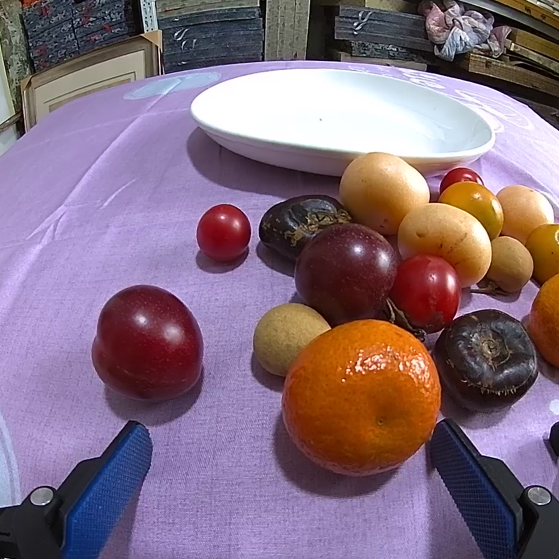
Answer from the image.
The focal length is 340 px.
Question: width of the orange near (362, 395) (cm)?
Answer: Somewhere near 4.5cm.

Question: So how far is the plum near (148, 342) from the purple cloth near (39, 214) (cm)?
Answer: roughly 21.7cm

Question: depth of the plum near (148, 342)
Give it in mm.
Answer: About 96mm from the camera.

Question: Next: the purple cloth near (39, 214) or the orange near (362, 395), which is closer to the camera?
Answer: I'd say the orange.

